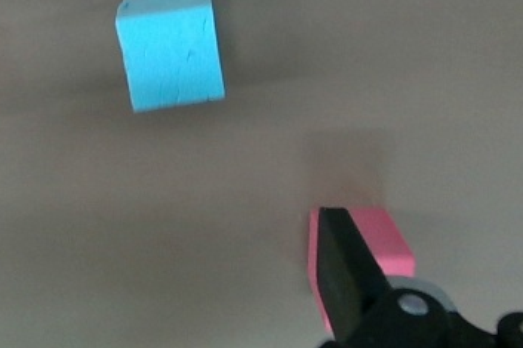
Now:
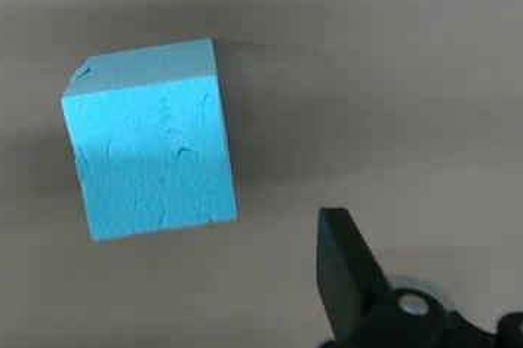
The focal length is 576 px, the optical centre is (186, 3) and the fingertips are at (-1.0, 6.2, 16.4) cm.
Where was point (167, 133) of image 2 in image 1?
[181, 43]
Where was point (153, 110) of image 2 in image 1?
[172, 28]
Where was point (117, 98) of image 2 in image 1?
[149, 21]
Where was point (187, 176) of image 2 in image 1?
[193, 70]
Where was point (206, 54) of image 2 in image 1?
out of view
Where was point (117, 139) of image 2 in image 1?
[149, 47]
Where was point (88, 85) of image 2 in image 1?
[128, 13]
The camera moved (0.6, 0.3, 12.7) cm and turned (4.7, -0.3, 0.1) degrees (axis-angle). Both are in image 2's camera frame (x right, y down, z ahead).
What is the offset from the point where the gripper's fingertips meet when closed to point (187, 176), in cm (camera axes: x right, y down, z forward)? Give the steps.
Same point in image 1: (193, 70)
Lens distortion: small
Corrected for the turn = (193, 70) rotated by (-4.7, 0.3, -0.1) degrees = (196, 118)
Parallax in y = 118 - 176 = -58 px
Pixels from centre = 118 - 3 = 115 px
Depth = (focal length * move down - pixels from centre * move ahead) / parallax = (576 * 0.3 - 115 * 12.7) / (-58) = (172.8 - 1460.5) / (-58) = -1287.7 / (-58) = 22.2 cm
Right of the camera = (x - centre x) * depth / focal length = (187 - 186) * 22.2 / 576 = 0.0 cm
Down from the camera = (y - centre y) * depth / focal length = (176 - 3) * 22.2 / 576 = 6.7 cm
From the fingertips = (right, down, depth) - fingertips = (0.0, 6.7, 22.2) - (-1.0, 6.2, 16.4) = (1.0, 0.5, 5.8) cm
Would the fingertips close on that exact spot? no
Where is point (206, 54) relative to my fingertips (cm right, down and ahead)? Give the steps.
Same point in image 1: out of view, so can't triangulate
Depth by eye ≈ 24.2 cm
Right of the camera = (x - centre x) * depth / focal length = (206 - 186) * 24.2 / 576 = 0.8 cm
Down from the camera = (y - centre y) * depth / focal length = (54 - 3) * 24.2 / 576 = 2.1 cm
From the fingertips = (right, down, depth) - fingertips = (0.8, 2.1, 24.2) - (-1.0, 6.2, 16.4) = (1.8, -4.1, 7.8) cm
Would the fingertips close on that exact spot? no
